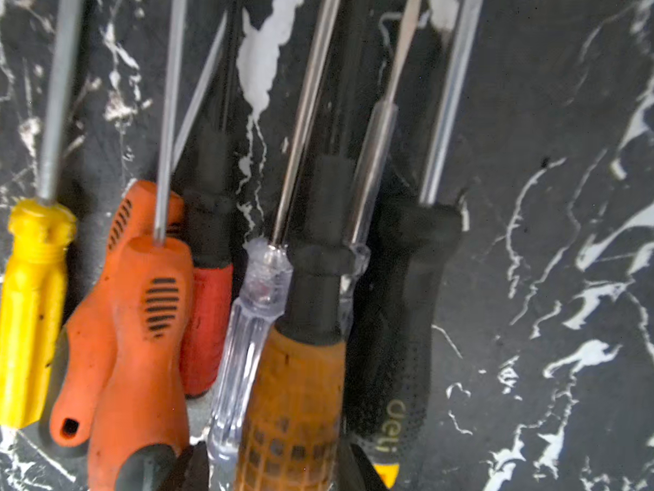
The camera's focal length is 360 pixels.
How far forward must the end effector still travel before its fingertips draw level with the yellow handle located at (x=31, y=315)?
0.9 inches
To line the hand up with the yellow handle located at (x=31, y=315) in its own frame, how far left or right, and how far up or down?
Left 2.8 inches; up 1.1 inches
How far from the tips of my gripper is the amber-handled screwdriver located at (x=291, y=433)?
0.5 inches
